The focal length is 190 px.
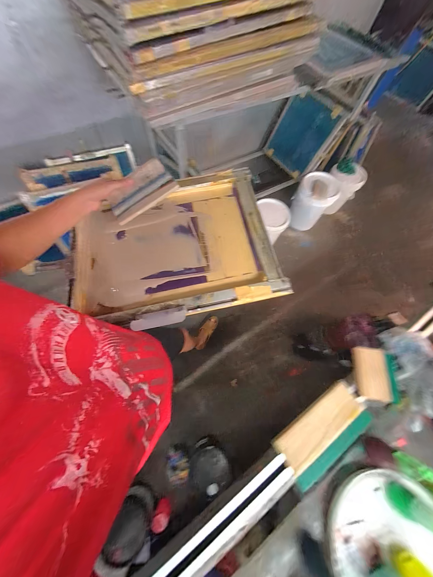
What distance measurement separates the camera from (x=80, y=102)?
3.043 ft

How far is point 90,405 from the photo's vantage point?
0.23 meters

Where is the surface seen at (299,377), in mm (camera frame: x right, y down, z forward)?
(573, 618, 1321)

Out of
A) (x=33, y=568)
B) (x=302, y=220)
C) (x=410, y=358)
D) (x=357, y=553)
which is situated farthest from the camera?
(x=302, y=220)

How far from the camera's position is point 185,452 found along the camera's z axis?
1.07m

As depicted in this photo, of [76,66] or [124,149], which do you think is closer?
[76,66]

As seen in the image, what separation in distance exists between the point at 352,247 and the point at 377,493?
179.5 centimetres

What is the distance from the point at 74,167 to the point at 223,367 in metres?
1.59

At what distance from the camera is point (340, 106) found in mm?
1383

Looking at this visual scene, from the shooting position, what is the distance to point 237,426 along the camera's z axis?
1.14 meters

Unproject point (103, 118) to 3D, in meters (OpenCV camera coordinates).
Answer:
(-0.597, -0.897, 1.006)

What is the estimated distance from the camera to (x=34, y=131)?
934mm

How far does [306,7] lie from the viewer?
2.278ft

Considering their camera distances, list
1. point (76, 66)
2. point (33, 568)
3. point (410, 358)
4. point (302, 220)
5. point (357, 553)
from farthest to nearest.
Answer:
point (302, 220)
point (76, 66)
point (410, 358)
point (357, 553)
point (33, 568)

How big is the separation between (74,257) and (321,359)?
1.54 m

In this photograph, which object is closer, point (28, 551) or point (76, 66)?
point (28, 551)

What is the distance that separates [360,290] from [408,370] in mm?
1241

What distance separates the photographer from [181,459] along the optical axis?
3.453 ft

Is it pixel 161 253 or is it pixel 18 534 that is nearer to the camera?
pixel 18 534

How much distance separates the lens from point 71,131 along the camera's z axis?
1.00 m

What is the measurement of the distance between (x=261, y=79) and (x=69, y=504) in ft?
4.20

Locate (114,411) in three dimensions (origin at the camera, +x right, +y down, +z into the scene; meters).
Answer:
(-0.138, 0.165, 0.256)

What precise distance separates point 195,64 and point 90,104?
2.123 ft
